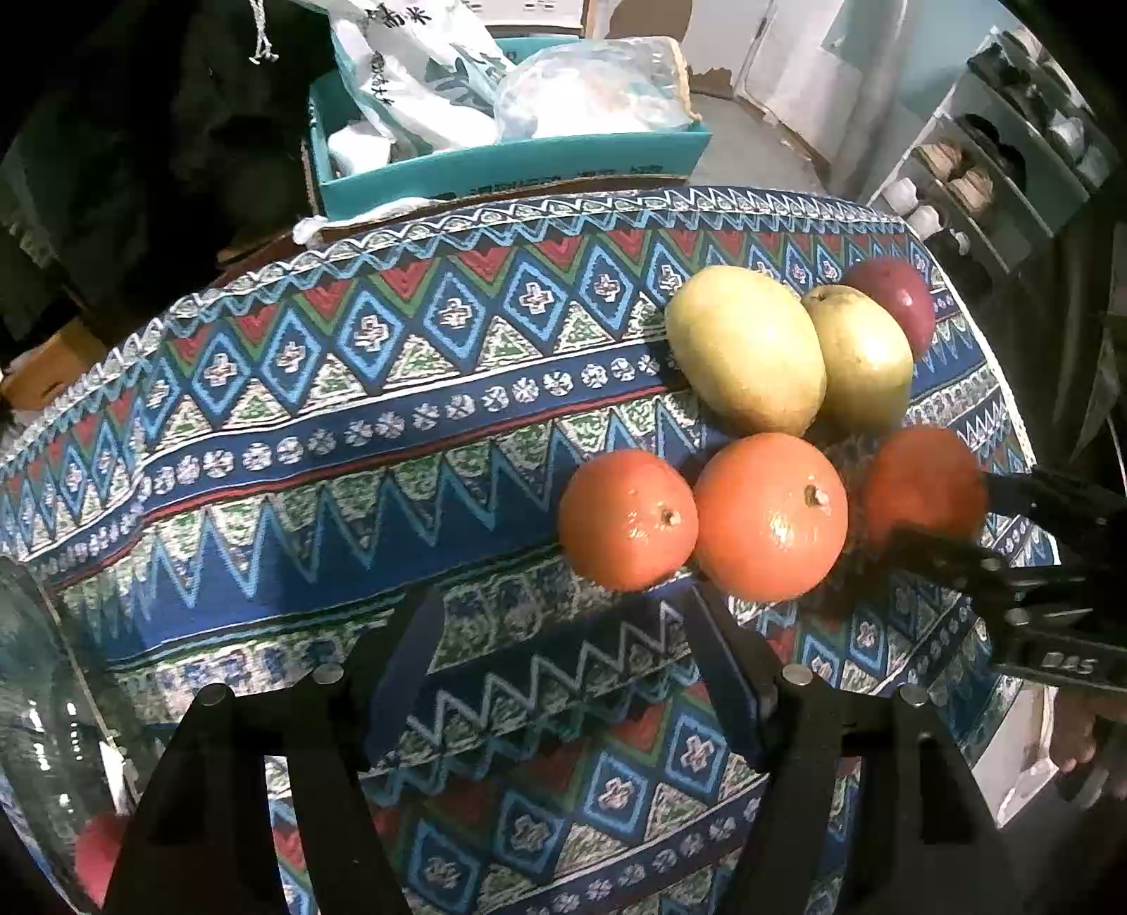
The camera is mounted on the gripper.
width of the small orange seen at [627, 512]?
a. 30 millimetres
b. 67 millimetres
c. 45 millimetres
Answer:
c
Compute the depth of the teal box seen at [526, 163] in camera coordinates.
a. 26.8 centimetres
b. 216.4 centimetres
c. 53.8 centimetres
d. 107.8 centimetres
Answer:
a
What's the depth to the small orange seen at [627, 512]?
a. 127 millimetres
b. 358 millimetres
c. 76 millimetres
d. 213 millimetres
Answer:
a
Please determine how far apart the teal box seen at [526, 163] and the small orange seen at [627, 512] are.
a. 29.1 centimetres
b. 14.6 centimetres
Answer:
a
